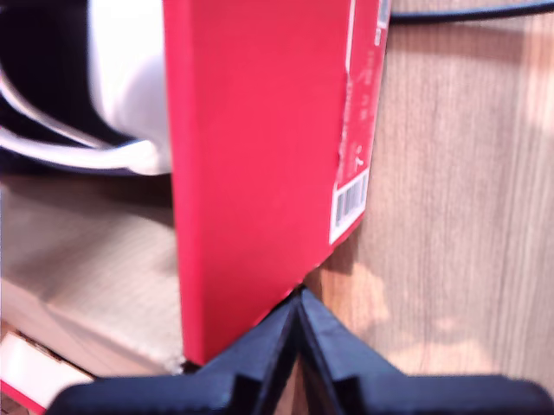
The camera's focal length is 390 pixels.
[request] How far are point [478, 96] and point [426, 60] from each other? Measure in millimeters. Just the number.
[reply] 24
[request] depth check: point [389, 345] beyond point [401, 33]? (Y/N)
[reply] Y
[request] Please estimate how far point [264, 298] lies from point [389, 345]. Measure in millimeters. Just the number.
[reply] 120
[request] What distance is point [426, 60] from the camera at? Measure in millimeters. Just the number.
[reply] 151
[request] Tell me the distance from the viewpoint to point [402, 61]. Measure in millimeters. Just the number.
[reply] 155
